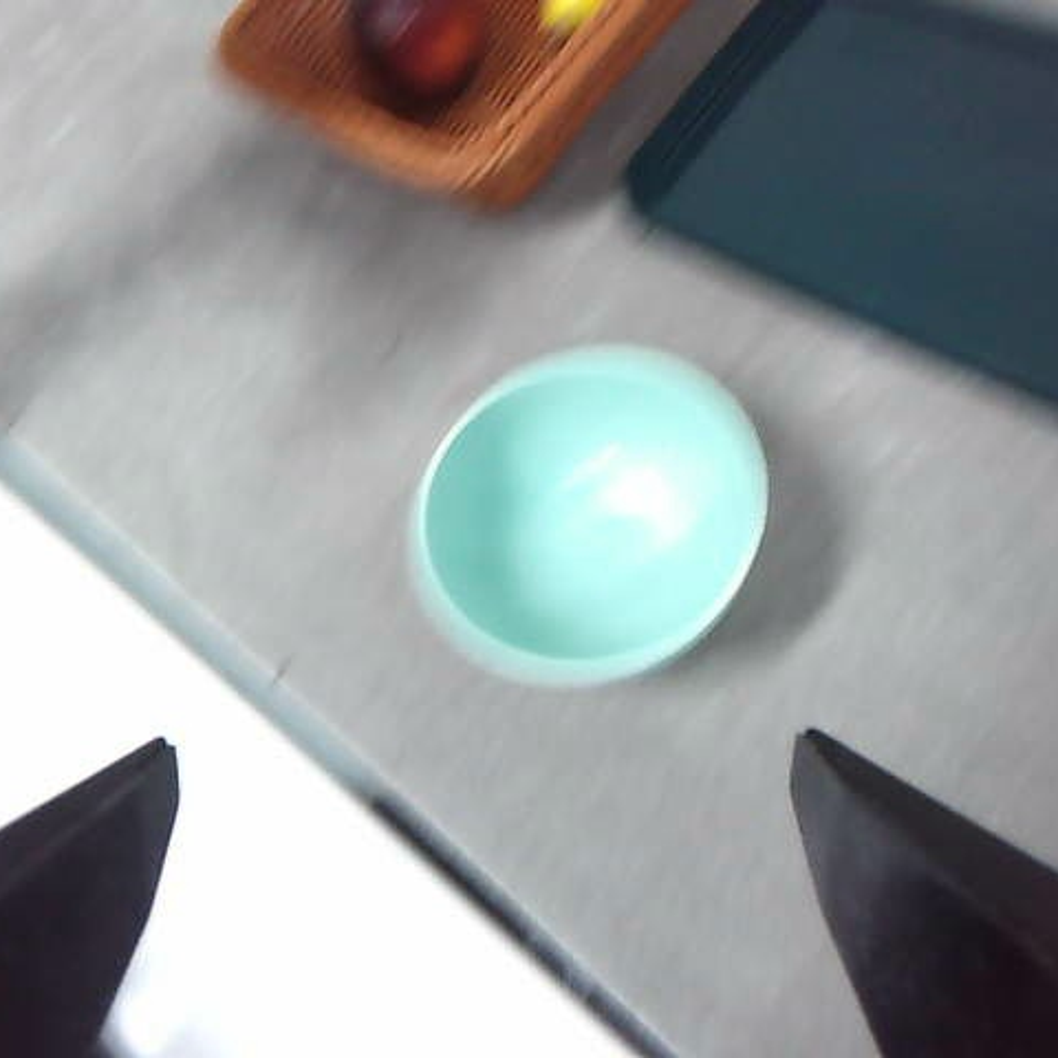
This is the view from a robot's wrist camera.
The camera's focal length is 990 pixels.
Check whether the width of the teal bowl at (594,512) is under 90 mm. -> No.
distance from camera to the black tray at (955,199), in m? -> 0.390 m.
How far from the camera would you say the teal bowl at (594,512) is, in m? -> 0.391 m.
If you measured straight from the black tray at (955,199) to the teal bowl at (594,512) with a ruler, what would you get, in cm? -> 18.6 cm.
